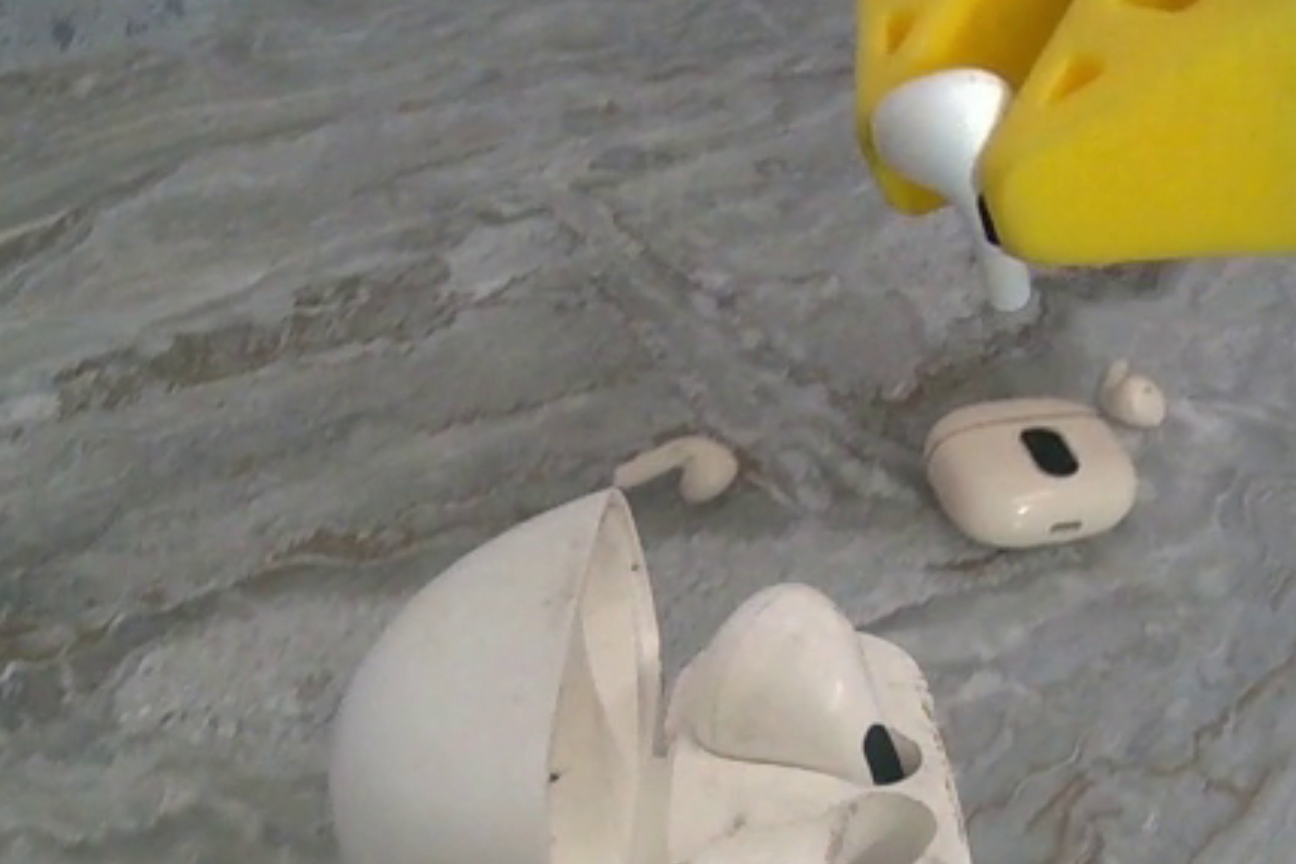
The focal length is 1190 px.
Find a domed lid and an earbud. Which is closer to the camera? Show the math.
Domed lid: pixel (496, 808), depth: about 5.9 cm
Earbud: pixel (705, 460), depth: about 30.7 cm
Depths: 5.9 < 30.7
Closer to the camera: domed lid
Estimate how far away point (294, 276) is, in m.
0.37
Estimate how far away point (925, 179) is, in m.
0.12
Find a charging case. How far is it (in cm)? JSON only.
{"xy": [557, 844], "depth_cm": 6.0}
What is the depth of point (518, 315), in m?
0.37
